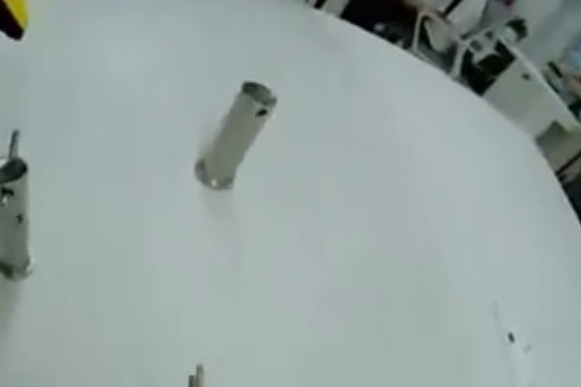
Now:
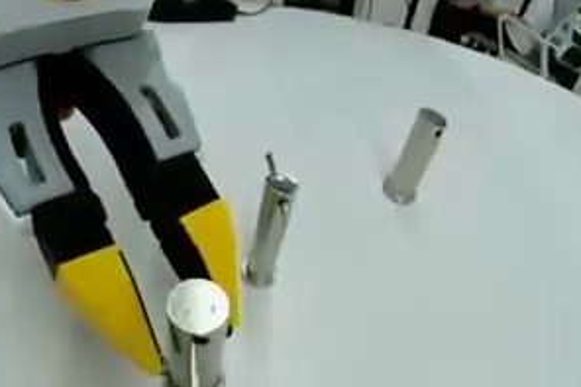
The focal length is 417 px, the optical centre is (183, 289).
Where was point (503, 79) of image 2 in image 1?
[394, 65]
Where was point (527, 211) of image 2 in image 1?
[379, 207]
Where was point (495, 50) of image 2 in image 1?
[409, 42]
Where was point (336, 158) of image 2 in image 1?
[149, 128]
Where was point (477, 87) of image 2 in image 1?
[359, 69]
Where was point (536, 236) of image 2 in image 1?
[385, 237]
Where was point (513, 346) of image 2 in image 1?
[323, 363]
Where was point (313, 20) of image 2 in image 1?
out of view
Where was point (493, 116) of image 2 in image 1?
[368, 102]
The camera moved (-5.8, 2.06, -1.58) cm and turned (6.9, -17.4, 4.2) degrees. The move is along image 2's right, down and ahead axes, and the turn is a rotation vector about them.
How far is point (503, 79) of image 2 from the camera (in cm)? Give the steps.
Same point in image 1: (394, 65)
Lens distortion: too large to triangulate
Estimated depth ≈ 41.1 cm
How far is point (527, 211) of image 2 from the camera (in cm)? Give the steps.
Same point in image 1: (379, 207)
Lens distortion: too large to triangulate
Estimated depth ≈ 25.2 cm
